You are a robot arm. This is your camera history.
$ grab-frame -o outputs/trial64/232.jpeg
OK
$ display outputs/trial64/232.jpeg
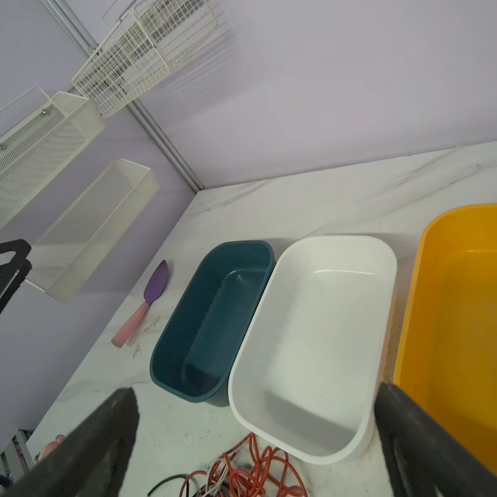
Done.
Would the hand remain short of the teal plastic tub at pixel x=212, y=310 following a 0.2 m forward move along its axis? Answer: Yes.
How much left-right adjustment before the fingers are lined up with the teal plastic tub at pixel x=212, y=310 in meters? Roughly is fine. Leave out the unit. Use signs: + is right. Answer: -0.07
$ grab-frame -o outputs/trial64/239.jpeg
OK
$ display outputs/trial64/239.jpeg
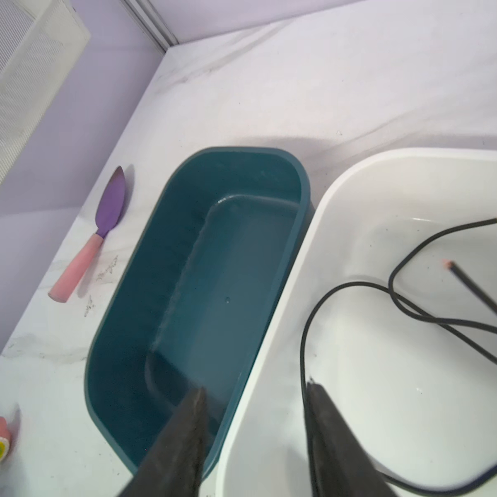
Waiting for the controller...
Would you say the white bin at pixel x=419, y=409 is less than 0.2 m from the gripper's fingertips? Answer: Yes.
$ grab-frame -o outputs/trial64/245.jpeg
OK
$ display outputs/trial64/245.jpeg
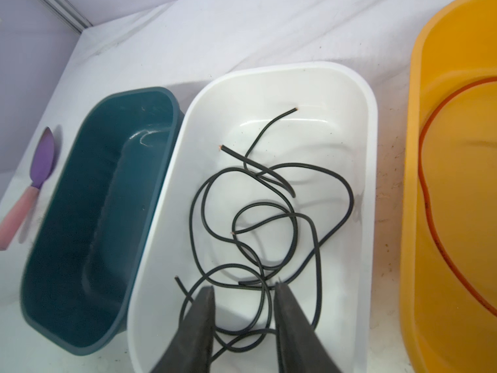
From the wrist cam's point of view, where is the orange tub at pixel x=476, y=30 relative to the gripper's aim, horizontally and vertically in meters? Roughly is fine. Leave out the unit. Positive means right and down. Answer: 0.17, -0.10
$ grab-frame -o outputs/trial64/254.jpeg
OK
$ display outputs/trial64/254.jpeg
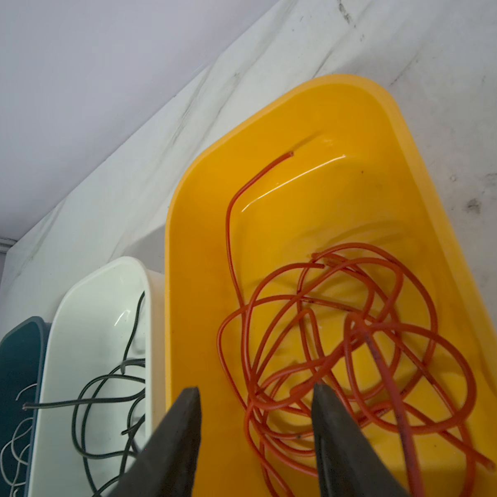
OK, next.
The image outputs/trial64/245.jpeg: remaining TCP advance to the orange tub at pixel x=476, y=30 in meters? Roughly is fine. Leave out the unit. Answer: 0.12
